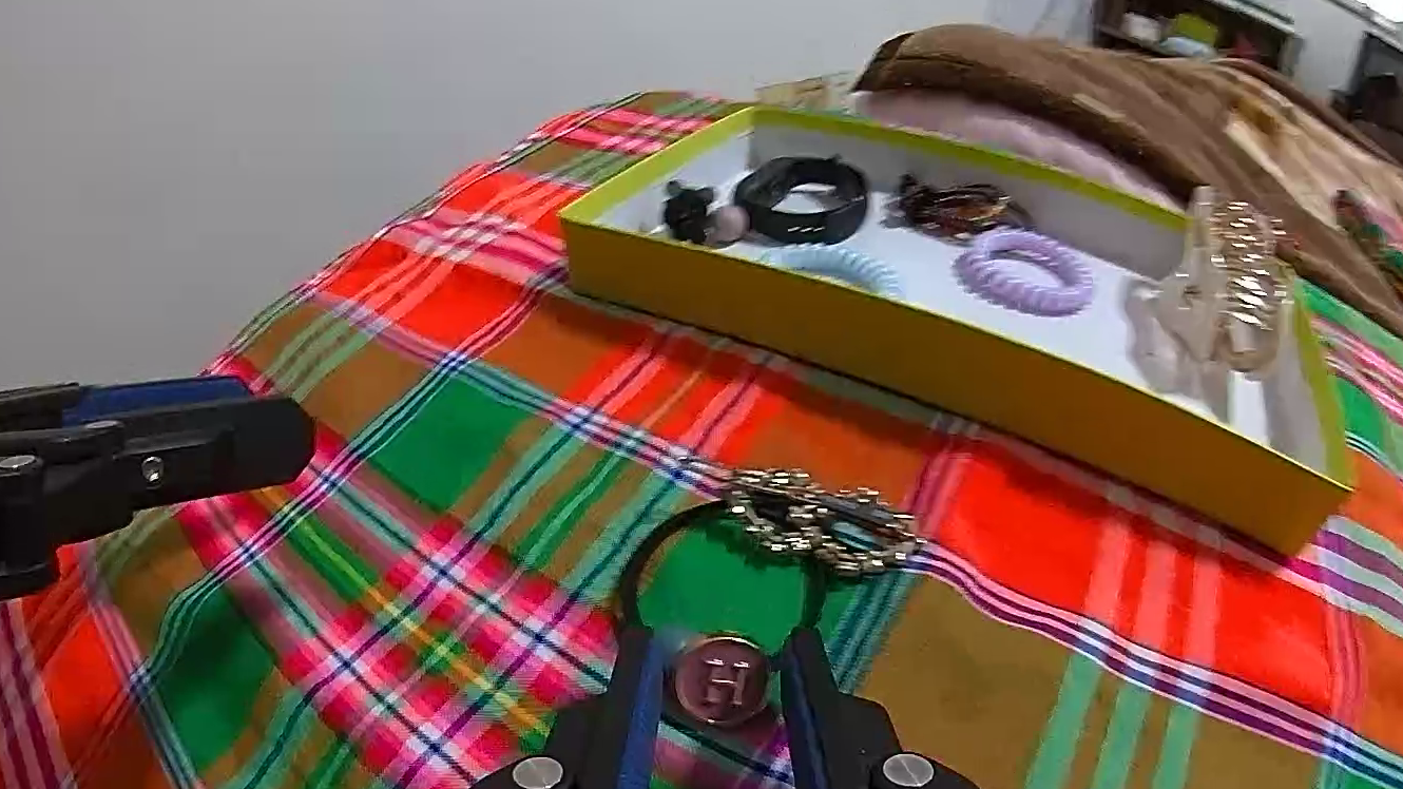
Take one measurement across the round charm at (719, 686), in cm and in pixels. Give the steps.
Real size ≈ 1.9 cm
Edge pixels: (719, 634), (719, 727)
Size in the image = 727 - 634 = 93 px
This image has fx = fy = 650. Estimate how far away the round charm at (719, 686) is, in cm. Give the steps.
Depth = focal length * real size / size in the image = 650 * 1.9 / 93 = 13.3 cm
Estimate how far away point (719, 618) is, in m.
0.148
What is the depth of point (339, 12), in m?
0.563
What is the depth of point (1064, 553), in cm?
15.0
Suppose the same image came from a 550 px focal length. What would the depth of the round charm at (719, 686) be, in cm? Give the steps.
Depth = focal length * real size / size in the image = 550 * 1.9 / 93 = 11.2 cm
